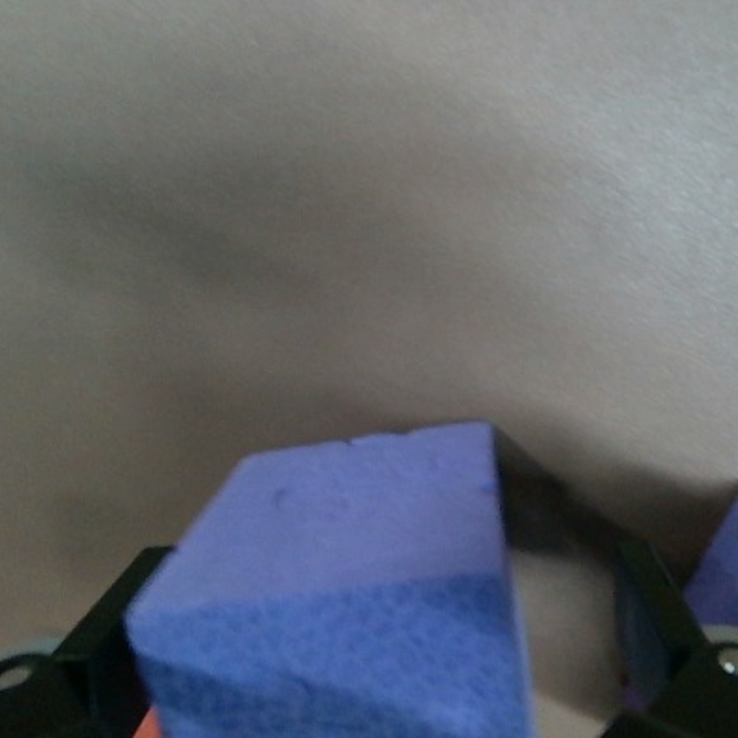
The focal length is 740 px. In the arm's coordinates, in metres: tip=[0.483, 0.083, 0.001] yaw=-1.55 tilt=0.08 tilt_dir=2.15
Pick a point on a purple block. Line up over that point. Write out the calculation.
Purple block: at (341, 597)
Where the gripper would land: (405, 536)
Error right in the picture ~ -0.002 m
Error up in the picture ~ 0.023 m (measured in the arm's xy plane; from this camera angle, the point appears below the landing spot)
Picture right, in the arm's axes = (cos(yaw), sin(yaw)) = (cos(-1.55), sin(-1.55)) = (0.021, -1.000)
Picture up, in the arm's axes = (-sin(yaw), cos(yaw)) = (1.000, 0.021)
Move = error right * picture right + error up * picture up = -0.002 * (0.021, -1.000) + 0.023 * (1.000, 0.021) = (0.023, 0.002) m
New position = tip + move = (0.483, 0.083) + (0.023, 0.002) = (0.506, 0.085) m
Length of the move = sqrt(0.023**2 + 0.002**2) = 0.023 m
Lined up before the move (within 0.02 m)? 0.023 >= 0.02, so no
